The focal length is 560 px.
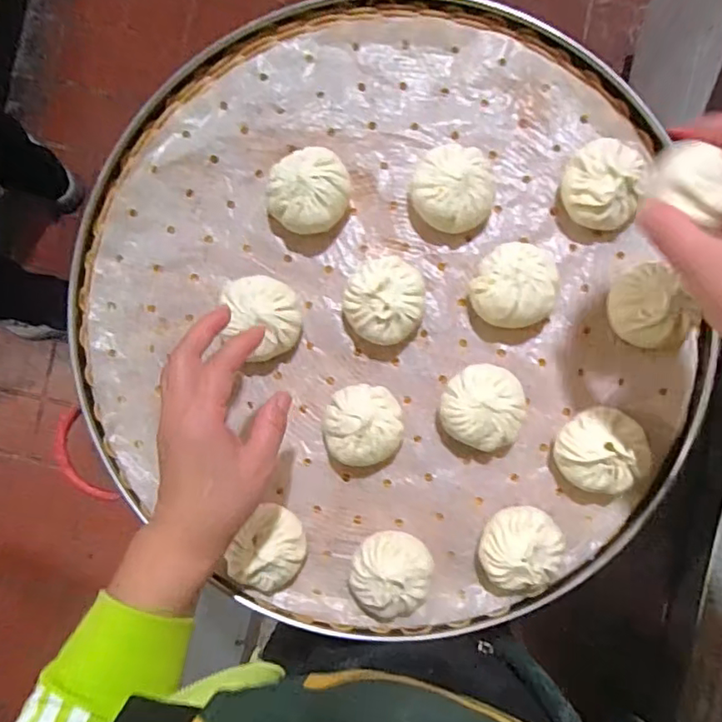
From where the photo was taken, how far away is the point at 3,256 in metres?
1.335

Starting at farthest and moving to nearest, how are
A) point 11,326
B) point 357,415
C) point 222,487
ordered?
point 11,326, point 357,415, point 222,487

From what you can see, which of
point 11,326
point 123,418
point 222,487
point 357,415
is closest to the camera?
point 222,487

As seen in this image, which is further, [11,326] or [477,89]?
[11,326]

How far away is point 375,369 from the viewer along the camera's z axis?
1.571ft

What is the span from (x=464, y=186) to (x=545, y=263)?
0.088 m

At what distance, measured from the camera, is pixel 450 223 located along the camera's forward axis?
0.450m

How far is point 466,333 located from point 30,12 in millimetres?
1374

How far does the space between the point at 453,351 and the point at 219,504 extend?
234 mm

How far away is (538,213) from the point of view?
1.554 ft

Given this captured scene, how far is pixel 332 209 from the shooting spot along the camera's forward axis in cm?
45.6

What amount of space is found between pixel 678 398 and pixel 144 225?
477 millimetres

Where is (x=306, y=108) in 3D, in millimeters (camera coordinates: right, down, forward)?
(-45, -213, 487)

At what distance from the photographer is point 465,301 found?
0.475 meters

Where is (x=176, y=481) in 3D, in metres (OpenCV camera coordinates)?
(-0.114, 0.075, 0.343)

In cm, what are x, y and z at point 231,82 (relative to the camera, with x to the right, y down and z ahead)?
(-11.0, -23.7, 49.3)

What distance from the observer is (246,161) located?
48.9 cm

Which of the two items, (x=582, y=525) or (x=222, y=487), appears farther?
(x=582, y=525)

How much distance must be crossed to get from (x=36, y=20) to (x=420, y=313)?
52.89 inches

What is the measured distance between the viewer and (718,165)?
0.308m

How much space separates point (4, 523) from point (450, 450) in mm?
1409

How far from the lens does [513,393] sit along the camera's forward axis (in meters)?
0.431

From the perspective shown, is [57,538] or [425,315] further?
[57,538]
